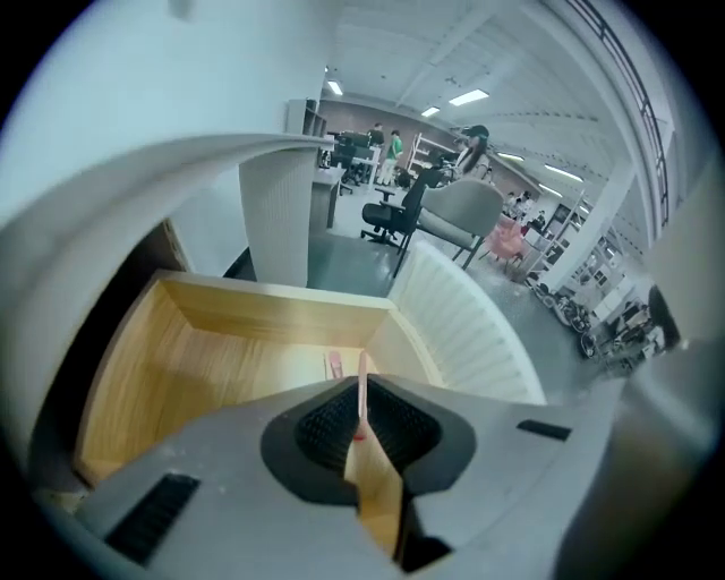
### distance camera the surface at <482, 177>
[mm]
The camera is 1188 mm from the surface at <482, 177>.

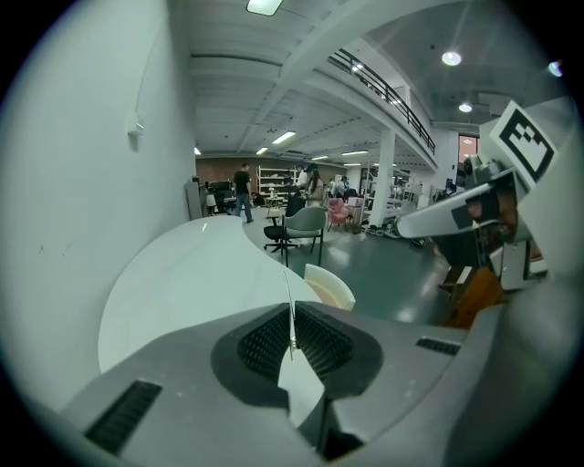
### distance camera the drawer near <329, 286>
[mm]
The camera is 515 mm from the drawer near <329, 286>.

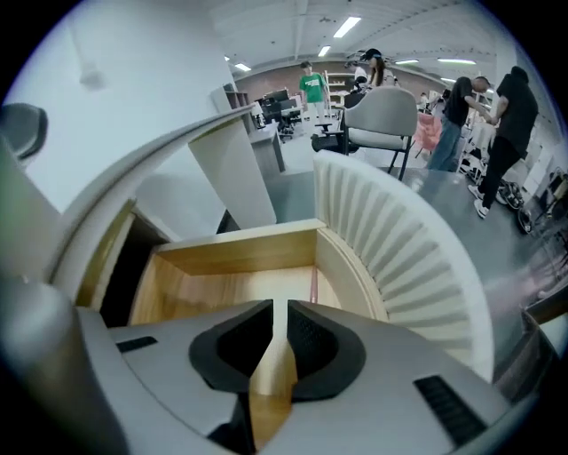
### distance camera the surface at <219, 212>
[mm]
The camera is 1081 mm from the surface at <219, 212>.

